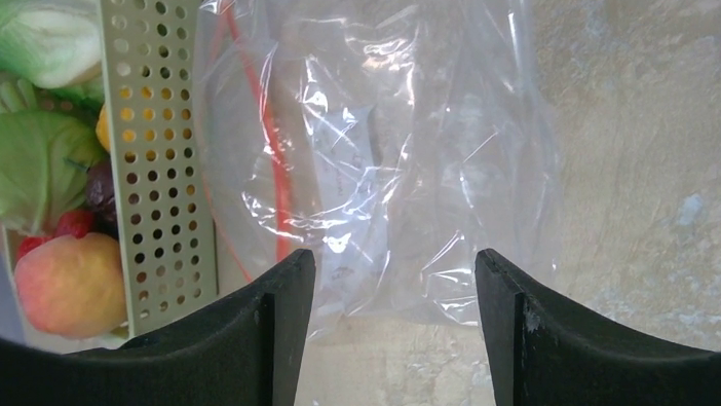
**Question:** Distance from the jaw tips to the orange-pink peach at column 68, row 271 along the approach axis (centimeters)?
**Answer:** Roughly 7.2 cm ahead of the tips.

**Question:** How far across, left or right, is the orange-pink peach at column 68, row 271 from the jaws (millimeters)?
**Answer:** 221 mm to the left, approximately.

